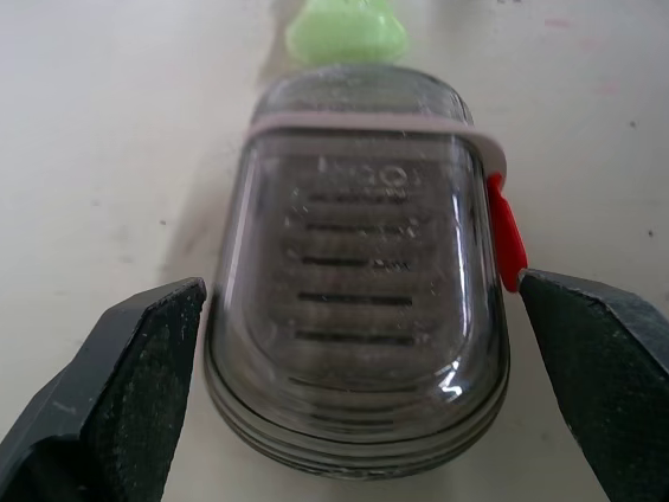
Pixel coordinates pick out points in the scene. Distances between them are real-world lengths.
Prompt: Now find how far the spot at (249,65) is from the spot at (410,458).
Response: 17.8 centimeters

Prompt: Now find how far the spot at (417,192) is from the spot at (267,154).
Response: 3.8 centimeters

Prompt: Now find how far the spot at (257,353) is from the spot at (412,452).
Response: 3.4 centimeters

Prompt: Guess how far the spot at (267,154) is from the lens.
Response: 11.4 centimeters

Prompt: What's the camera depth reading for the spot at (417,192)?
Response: 10.5 centimeters

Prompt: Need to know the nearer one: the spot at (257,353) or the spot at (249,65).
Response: The spot at (257,353)

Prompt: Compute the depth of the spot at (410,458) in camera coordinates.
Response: 8.7 centimeters

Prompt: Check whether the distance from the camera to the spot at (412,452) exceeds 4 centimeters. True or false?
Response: True

